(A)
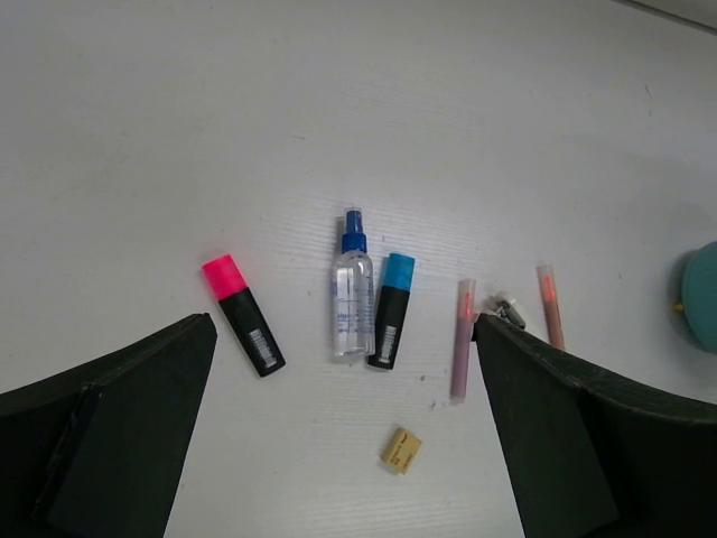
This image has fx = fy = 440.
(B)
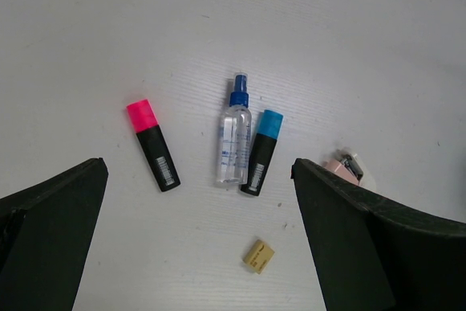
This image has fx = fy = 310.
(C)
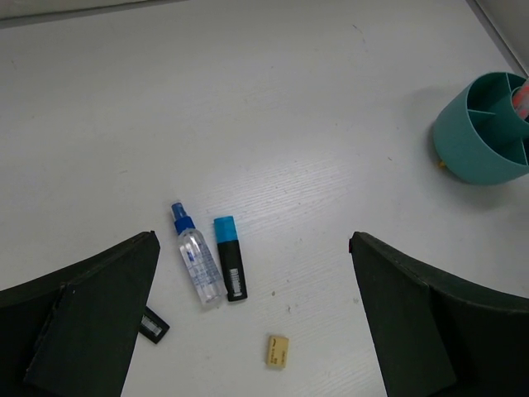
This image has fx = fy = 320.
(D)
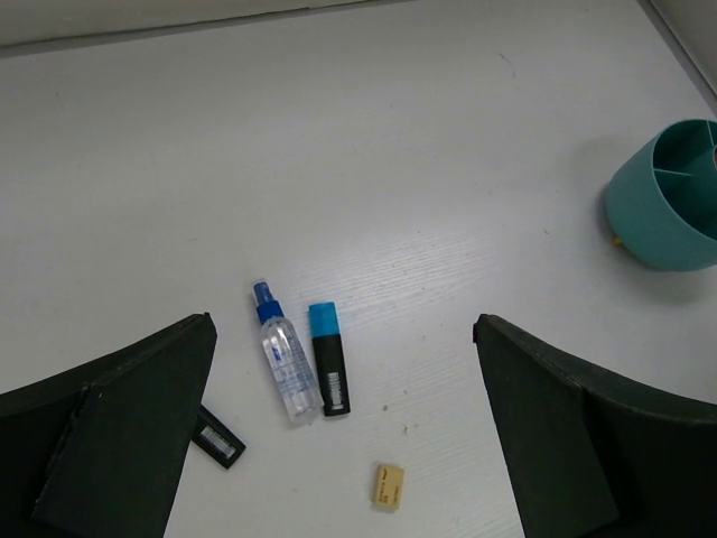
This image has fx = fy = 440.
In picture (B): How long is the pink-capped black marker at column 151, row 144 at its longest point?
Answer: 10.4 cm
